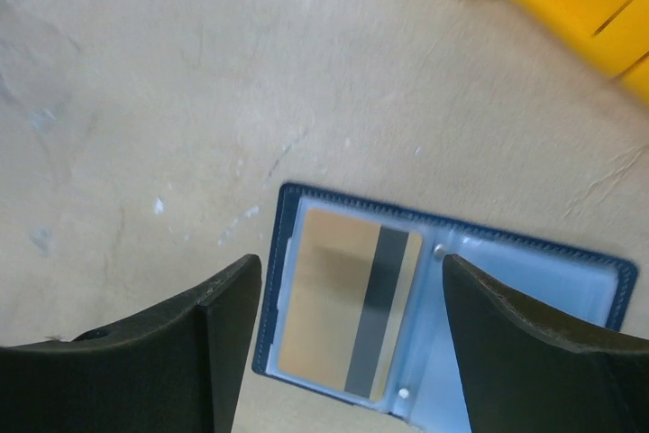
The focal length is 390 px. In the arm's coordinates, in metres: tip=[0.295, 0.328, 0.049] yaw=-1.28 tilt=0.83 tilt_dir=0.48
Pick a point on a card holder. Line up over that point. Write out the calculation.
Card holder: at (354, 334)
Where the gripper would land: (368, 248)
Error right in the image ≈ -0.007 m
Error up in the image ≈ -0.043 m
Image right, in the arm's axes = (cos(yaw), sin(yaw)) = (cos(-1.28), sin(-1.28)) = (0.287, -0.958)
Image up, in the arm's axes = (-sin(yaw), cos(yaw)) = (0.958, 0.287)
Move = error right × image right + error up × image up = -0.007 × (0.287, -0.958) + (-0.043) × (0.958, 0.287) = (-0.043, -0.006) m
Goal = tip + move = (0.295, 0.328) + (-0.043, -0.006) = (0.252, 0.322) m
Distance to move = √((-0.043)² + (-0.006)²) = 0.043 m
Lined up already (within 0.02 m)? 0.043 ≥ 0.02, so no
